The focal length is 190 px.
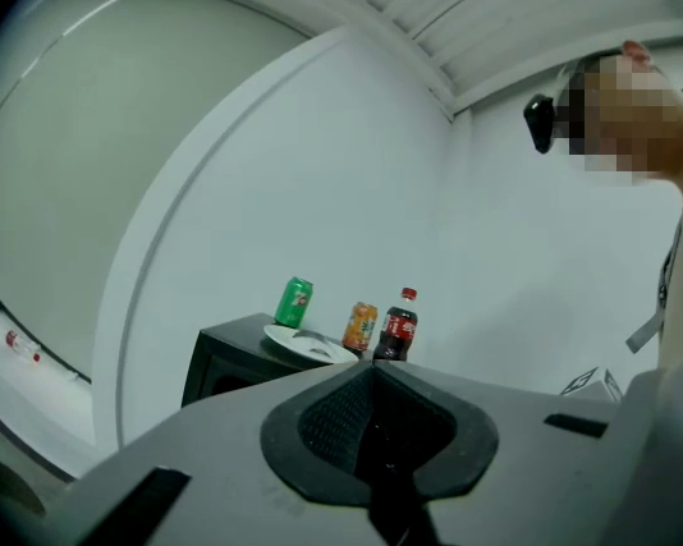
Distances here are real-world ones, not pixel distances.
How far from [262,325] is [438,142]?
1301 mm

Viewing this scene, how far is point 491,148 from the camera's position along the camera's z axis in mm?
768

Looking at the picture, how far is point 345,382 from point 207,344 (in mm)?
180

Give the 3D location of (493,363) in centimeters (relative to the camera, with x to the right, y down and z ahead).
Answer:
(47.5, 29.8, 47.3)

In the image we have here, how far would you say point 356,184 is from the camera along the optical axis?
0.69m

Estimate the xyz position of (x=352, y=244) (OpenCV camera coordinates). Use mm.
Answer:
(37, -99, 673)

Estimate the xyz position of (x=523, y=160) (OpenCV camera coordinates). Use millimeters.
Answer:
(845, -544, 594)

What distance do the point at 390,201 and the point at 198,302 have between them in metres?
0.75

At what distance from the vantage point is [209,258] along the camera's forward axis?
484mm

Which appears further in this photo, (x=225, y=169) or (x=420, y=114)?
(x=420, y=114)

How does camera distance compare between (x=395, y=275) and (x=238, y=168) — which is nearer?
(x=238, y=168)

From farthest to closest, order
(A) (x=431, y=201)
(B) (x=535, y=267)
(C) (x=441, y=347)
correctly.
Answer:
(A) (x=431, y=201) > (C) (x=441, y=347) > (B) (x=535, y=267)

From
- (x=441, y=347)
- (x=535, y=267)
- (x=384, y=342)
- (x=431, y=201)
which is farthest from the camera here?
(x=431, y=201)

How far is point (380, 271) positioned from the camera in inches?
28.33

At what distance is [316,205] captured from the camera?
61.9cm

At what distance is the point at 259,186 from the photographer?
1.779ft

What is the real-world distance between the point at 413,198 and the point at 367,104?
1.676 ft

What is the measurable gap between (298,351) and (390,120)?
1.05 meters

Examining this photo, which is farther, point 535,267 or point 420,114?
point 420,114

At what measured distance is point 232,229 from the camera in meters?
0.51

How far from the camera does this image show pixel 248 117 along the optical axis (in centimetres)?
51.6

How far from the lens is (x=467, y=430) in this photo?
0.04 meters

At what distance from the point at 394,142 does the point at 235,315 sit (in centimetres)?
95.1
